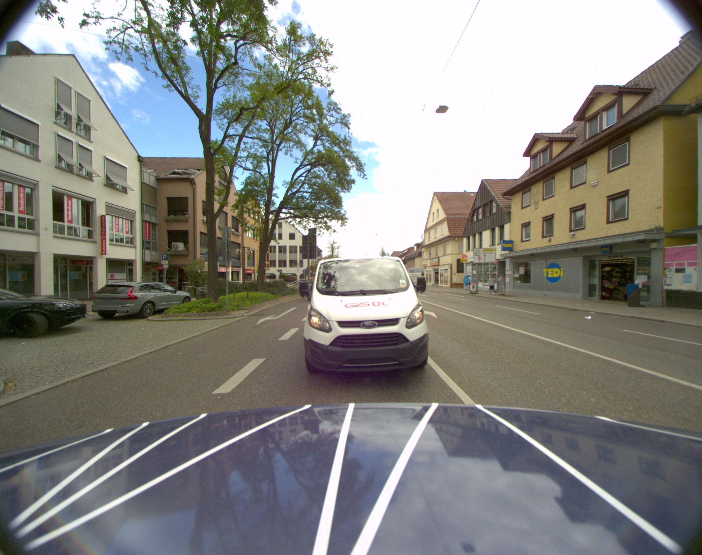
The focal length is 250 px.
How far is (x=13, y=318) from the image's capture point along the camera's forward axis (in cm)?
720

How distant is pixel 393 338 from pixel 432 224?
42.1 m

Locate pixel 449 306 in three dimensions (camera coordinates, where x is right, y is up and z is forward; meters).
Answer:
(5.18, -1.41, 13.14)

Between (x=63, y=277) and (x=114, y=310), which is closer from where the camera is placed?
(x=114, y=310)

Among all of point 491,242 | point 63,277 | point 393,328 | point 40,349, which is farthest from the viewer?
point 491,242

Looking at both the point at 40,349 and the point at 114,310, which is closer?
the point at 40,349

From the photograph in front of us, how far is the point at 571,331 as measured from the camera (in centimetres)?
703

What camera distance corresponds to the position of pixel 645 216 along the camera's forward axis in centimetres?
1159

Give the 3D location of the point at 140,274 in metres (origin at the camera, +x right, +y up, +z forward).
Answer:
(-17.83, 0.45, 20.78)

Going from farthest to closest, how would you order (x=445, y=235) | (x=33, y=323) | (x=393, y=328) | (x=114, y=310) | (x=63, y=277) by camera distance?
(x=445, y=235) → (x=63, y=277) → (x=114, y=310) → (x=33, y=323) → (x=393, y=328)

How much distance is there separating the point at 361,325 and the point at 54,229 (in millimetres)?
21667

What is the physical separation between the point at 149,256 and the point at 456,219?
3618cm

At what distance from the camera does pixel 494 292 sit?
2034cm

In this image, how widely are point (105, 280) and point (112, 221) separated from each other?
4.48m

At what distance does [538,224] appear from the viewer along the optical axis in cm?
1832

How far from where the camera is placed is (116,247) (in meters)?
18.7

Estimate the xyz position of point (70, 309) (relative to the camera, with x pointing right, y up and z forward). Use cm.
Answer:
(-940, -96, 820)

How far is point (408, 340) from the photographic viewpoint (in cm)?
337

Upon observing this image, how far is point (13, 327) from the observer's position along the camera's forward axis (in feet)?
23.7

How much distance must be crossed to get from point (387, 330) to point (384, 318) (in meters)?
0.20

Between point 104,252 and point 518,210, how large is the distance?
31847 millimetres

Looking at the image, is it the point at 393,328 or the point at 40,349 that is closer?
the point at 393,328

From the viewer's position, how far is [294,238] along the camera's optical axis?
59.4 m
